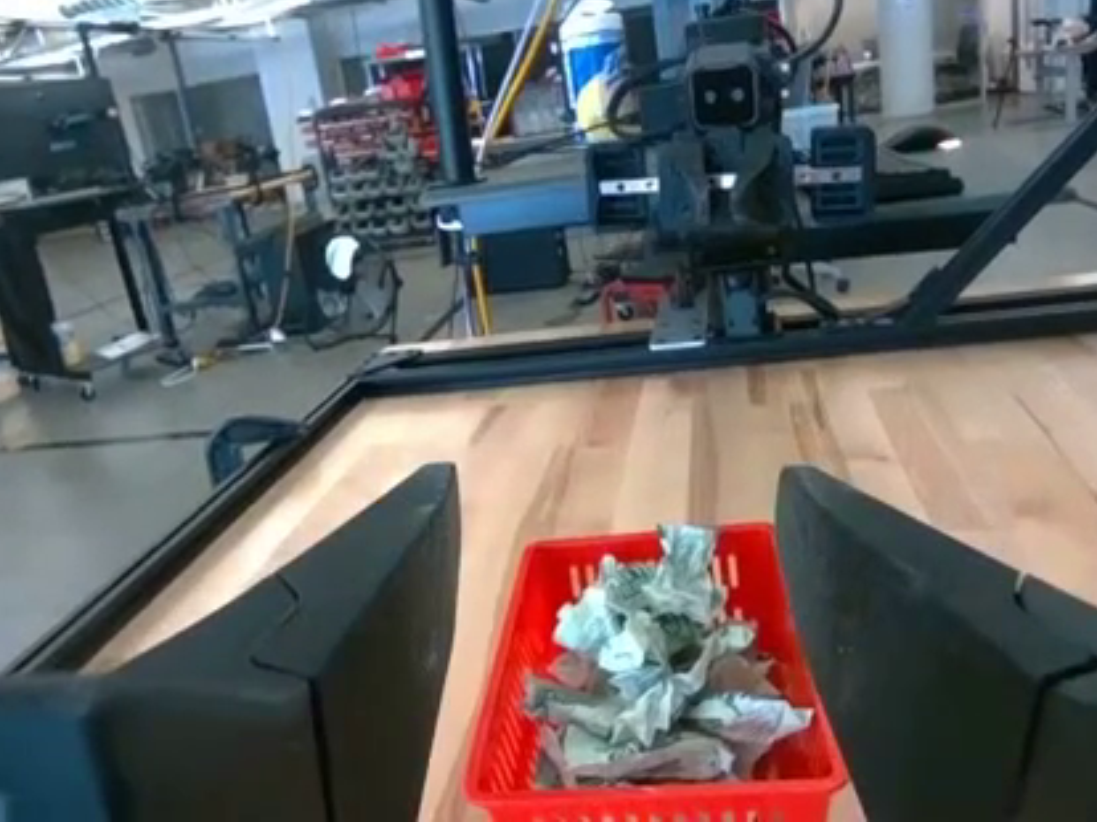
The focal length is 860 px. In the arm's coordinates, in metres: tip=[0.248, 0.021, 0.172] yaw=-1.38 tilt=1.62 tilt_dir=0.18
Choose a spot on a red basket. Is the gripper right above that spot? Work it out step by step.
Red basket: pixel (796, 778)
Where the gripper would land: below the picture
Gap right in the picture ~ 0.044 m
Gap up in the picture ~ 0.117 m
Picture right, in the arm's axes = (cos(yaw), sin(yaw)) = (cos(-1.38), sin(-1.38)) = (0.190, -0.982)
Picture up, in the arm's axes = (-sin(yaw), cos(yaw)) = (0.982, 0.190)
Move = gap right * picture right + gap up * picture up = 0.044 * (0.190, -0.982) + 0.117 * (0.982, 0.190) = (0.123, -0.021) m
Goal = tip + move = (0.248, 0.021) + (0.123, -0.021) = (0.371, 0.000) m
Length of the move = sqrt(0.123**2 + (-0.021)**2) = 0.125 m
Lined up (within 0.02 m)? 0.125 >= 0.02, so no
